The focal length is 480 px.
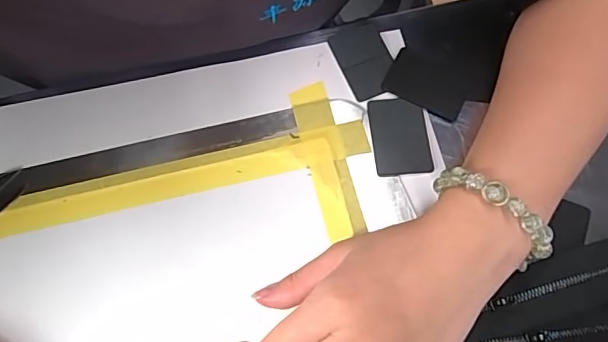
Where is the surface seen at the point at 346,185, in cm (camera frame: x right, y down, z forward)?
(2.6, 0.9, 29.5)

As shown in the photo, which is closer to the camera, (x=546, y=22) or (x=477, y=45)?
(x=546, y=22)

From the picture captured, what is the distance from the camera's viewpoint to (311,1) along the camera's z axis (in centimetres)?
30.0

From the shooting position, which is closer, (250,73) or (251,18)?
(251,18)

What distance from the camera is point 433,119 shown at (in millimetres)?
311

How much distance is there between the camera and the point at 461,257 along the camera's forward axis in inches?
9.23

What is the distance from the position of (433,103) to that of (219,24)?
149mm

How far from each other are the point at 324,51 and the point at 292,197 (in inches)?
4.12

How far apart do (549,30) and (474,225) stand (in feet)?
0.398

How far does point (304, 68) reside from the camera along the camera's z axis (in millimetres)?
327

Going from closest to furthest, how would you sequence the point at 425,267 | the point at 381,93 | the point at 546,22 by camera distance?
1. the point at 425,267
2. the point at 546,22
3. the point at 381,93

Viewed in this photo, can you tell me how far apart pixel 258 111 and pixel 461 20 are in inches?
6.01

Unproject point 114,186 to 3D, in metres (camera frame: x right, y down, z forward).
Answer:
(-0.117, 0.010, 0.300)

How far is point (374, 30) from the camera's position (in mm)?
333

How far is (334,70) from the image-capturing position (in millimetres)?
324

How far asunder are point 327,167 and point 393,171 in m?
0.041

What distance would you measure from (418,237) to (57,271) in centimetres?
20.6

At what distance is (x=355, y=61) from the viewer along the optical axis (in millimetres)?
325

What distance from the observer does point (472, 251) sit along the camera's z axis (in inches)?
9.27

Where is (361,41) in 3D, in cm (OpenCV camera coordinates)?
(3.9, -8.9, 33.0)

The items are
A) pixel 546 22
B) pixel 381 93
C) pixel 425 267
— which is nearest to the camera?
pixel 425 267

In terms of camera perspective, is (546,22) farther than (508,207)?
Yes

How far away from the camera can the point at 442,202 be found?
0.807ft
